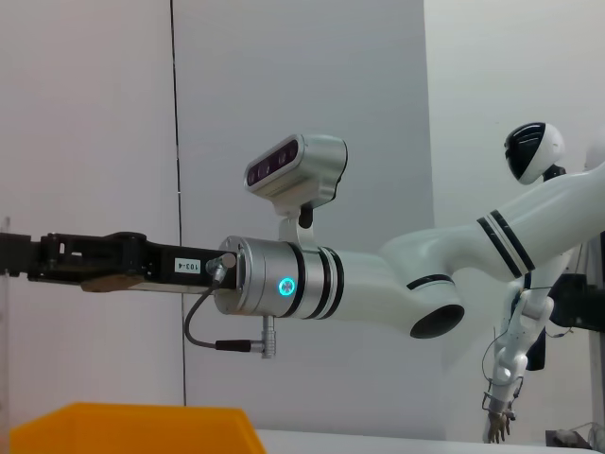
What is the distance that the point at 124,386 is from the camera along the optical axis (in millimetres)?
763

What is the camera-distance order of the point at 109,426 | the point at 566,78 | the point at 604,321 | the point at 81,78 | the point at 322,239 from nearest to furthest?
the point at 109,426, the point at 81,78, the point at 322,239, the point at 604,321, the point at 566,78

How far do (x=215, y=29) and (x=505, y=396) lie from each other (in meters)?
1.477

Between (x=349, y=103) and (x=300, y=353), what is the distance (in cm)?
38.1

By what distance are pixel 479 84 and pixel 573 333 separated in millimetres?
1014

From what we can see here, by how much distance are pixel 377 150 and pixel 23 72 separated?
1.547 feet

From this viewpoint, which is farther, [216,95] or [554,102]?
[554,102]

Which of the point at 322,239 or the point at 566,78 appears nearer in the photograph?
the point at 322,239

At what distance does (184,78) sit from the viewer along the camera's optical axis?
92.9 cm

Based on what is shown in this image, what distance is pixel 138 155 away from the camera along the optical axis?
0.819m

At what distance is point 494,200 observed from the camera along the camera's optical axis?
2.233m

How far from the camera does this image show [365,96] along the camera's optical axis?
85.4cm

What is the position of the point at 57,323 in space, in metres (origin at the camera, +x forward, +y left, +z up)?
(0.649, 0.267, -0.104)

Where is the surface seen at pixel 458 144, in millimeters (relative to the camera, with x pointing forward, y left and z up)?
(2272, -635, 335)

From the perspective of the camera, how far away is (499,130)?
223.7 cm

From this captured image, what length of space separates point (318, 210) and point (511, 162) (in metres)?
1.321

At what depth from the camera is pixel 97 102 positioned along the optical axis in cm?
73.9

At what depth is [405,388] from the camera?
825 mm

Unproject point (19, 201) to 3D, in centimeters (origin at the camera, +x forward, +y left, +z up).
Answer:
(60.5, 28.8, 2.9)

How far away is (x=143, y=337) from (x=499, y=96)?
186.7 centimetres

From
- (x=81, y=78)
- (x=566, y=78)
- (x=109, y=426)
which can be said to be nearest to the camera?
(x=109, y=426)

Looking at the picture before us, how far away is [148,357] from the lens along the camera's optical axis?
0.821 metres

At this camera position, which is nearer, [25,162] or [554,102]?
[25,162]
